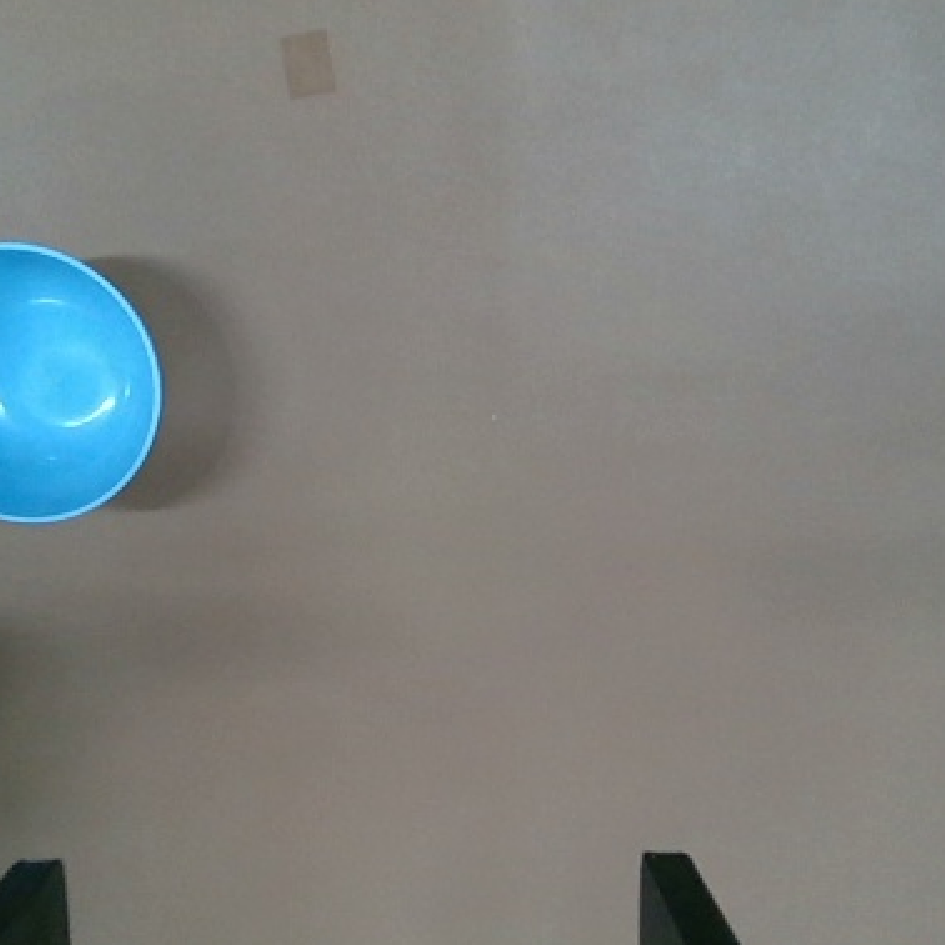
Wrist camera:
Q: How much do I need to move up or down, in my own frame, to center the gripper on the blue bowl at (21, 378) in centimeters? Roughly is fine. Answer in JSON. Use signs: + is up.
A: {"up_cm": 10}
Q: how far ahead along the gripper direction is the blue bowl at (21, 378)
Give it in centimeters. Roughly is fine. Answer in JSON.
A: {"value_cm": 35}
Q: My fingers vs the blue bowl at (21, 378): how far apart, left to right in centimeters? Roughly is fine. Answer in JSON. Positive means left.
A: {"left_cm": 20}
